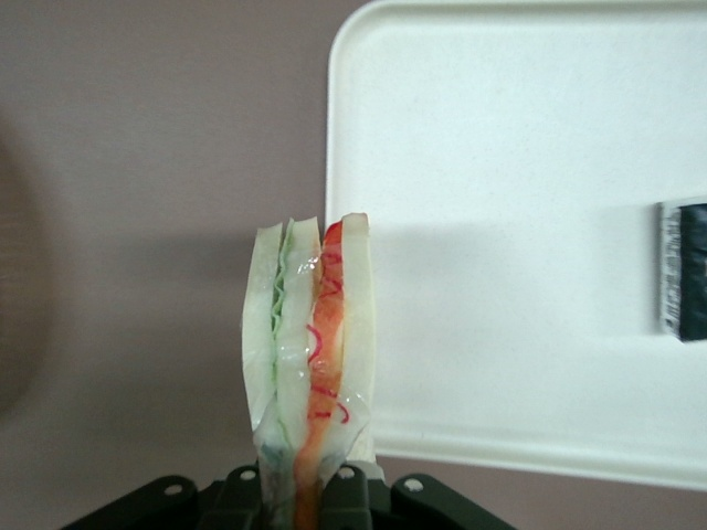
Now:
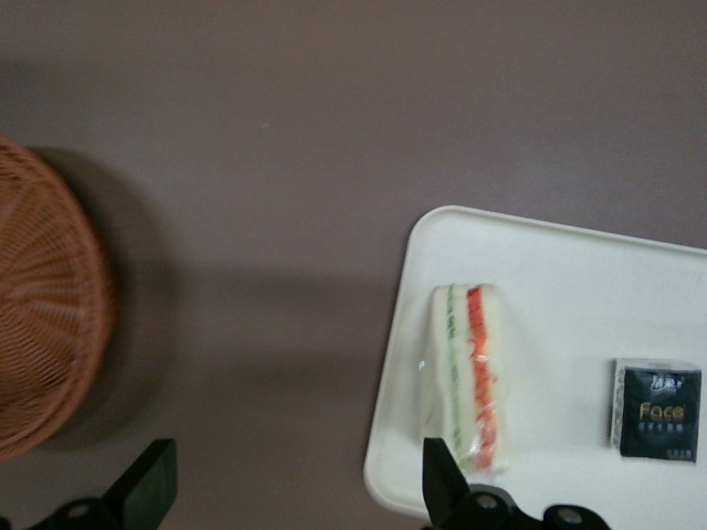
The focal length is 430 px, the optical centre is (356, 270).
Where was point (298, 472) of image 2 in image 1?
[241, 426]
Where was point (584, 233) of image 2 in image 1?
[597, 10]
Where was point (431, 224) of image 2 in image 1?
[361, 40]
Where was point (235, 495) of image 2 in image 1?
[169, 465]
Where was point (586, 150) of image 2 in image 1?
out of view
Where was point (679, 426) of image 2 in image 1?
out of view
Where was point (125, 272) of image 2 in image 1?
out of view
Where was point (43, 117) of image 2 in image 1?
out of view
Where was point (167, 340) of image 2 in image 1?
[38, 281]
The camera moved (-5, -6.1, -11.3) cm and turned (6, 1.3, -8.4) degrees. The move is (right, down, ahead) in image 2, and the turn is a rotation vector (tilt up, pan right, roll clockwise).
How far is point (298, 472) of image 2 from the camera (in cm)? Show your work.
In image 1: (241, 426)
Lens distortion: small
Without the rotation = (241, 426) rotated by (-6, -1.3, 8.4) degrees = (199, 460)
Parallax in x = 199 - 298 = -99 px
Pixels from centre = 199 - 356 = -157 px
Depth = (focal length * move right - pixels from centre * move ahead) / parallax = (430 * (-5) - (-157) * (-11.3)) / (-99) = (-2150 - 1774.1) / (-99) = -3924.1 / (-99) = 39.6 cm
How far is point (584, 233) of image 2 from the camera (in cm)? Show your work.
In image 1: (597, 10)
Lens distortion: small
Without the rotation = (597, 10) rotated by (-6, -1.3, 8.4) degrees = (603, 105)
Parallax in y = 105 - 233 = -128 px
Pixels from centre = 105 - 270 = -165 px
Depth = (focal length * move down - pixels from centre * move ahead) / parallax = (430 * (-6.1) - (-165) * (-11.3)) / (-128) = (-2623 - 1864.5) / (-128) = -4487.5 / (-128) = 35.1 cm
